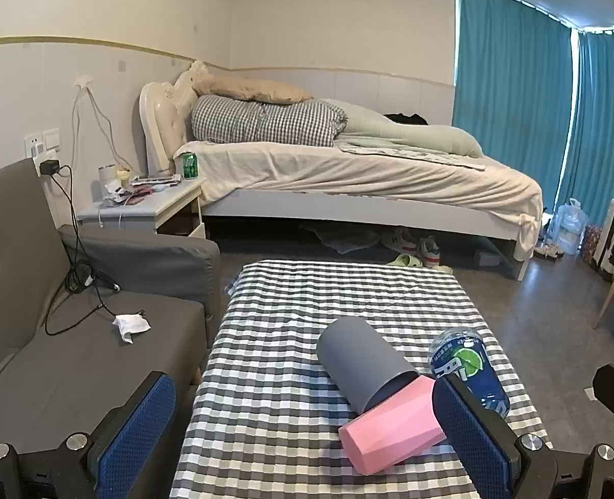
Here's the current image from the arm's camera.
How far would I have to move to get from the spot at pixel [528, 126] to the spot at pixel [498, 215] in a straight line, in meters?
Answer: Estimated: 2.116 m.
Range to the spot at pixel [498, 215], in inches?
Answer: 56.4 in from the camera.
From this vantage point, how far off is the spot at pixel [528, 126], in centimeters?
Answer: I'd estimate 256.2 cm.
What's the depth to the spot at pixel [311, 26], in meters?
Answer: The camera is 2.400 m from the spot at pixel [311, 26].
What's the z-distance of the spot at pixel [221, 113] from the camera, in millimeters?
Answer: I'd say 1580 mm.
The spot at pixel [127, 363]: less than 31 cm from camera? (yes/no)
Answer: No
